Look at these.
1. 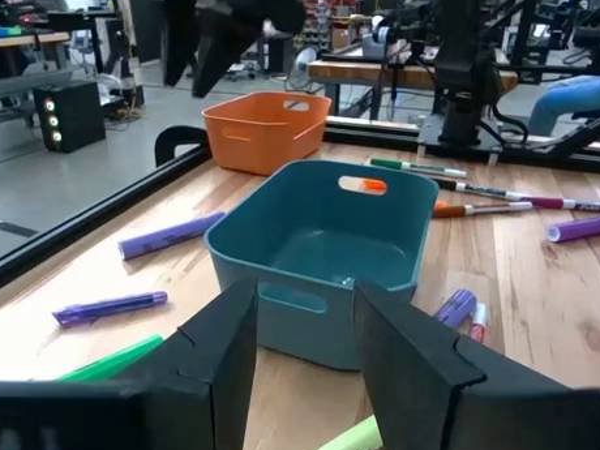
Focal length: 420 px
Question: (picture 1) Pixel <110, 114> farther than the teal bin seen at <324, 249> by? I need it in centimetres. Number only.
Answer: 388.9

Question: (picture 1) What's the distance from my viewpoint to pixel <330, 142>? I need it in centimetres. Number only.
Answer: 79.1

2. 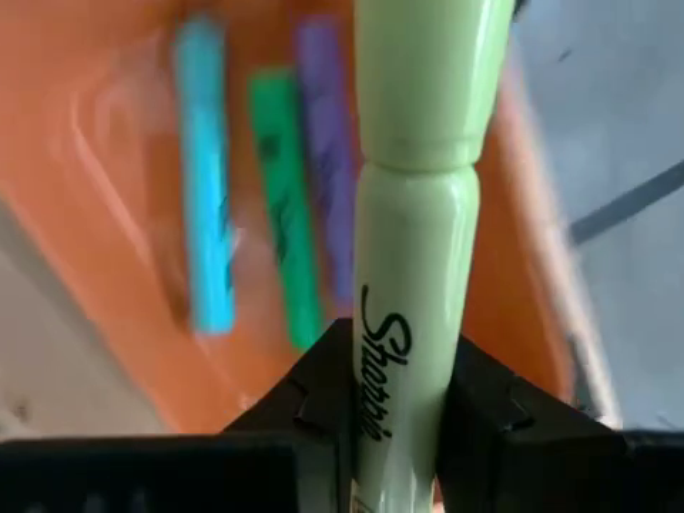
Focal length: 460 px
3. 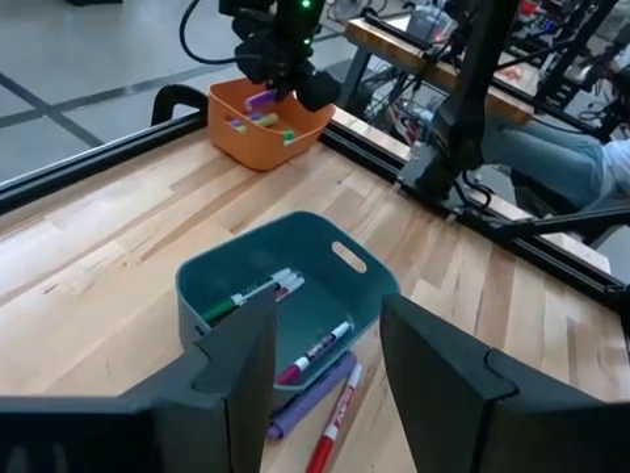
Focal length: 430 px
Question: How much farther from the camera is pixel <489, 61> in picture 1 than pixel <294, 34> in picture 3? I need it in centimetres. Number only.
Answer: 8.4

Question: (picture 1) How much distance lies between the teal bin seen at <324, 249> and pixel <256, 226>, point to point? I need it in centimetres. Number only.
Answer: 8.8

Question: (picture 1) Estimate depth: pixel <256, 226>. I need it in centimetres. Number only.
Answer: 36.5

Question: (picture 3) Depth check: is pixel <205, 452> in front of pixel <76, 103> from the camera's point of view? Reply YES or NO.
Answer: YES

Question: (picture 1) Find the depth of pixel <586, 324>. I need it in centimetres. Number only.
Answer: 34.3

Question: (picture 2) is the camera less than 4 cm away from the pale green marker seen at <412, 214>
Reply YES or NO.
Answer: NO

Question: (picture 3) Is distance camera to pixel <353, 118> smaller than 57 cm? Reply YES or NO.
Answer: NO

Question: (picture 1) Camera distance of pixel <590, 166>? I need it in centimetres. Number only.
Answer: 67.2

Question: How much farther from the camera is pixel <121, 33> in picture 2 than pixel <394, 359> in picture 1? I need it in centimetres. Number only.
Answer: 9.0

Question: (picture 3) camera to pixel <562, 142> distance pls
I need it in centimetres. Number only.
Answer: 187.0

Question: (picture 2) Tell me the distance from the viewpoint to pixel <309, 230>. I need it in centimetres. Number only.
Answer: 19.3

